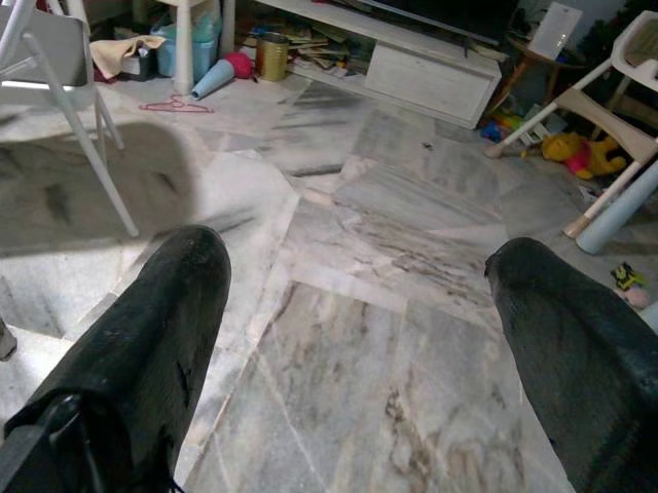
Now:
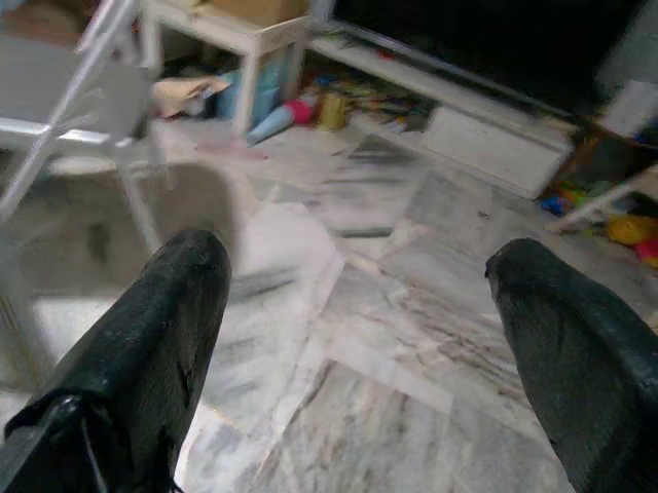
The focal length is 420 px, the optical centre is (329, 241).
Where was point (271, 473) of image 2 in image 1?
[251, 376]
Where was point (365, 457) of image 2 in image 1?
[334, 355]
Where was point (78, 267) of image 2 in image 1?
[41, 225]
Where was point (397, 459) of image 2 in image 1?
[362, 353]
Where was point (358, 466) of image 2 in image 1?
[328, 362]
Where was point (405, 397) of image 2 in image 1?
[365, 305]
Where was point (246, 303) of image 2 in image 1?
hidden
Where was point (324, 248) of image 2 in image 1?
[279, 187]
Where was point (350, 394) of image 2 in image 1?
[315, 307]
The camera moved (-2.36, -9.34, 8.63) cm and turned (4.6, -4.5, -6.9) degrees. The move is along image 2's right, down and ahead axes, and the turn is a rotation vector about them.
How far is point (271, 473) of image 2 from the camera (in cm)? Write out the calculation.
Match in image 1: (251, 376)
Lens distortion: small
Without the rotation = (251, 376) rotated by (-4.6, 4.5, 6.9) degrees = (265, 403)
Disparity in y = 403 − 473 = -70 px
Pixels from centre = 403 − 241 = 162 px
Depth = (focal length × move down − pixels from centre × move ahead) ÷ disparity = (420 × (-9.34) − 162 × 8.63) ÷ (-70) = (-3922.8 − 1398.06) ÷ (-70) = -5320.86 ÷ (-70) = 76.0 cm
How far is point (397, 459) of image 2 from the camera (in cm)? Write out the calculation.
Match in image 1: (362, 353)
Lens distortion: small
Without the rotation = (362, 353) rotated by (-4.6, 4.5, 6.9) degrees = (380, 396)
Disparity in y = 396 − 459 = -63 px
Pixels from centre = 396 − 241 = 155 px
Depth = (focal length × move down − pixels from centre × move ahead) ÷ disparity = (420 × (-9.34) − 155 × 8.63) ÷ (-63) = (-3922.8 − 1337.65) ÷ (-63) = -5260.45 ÷ (-63) = 83.5 cm
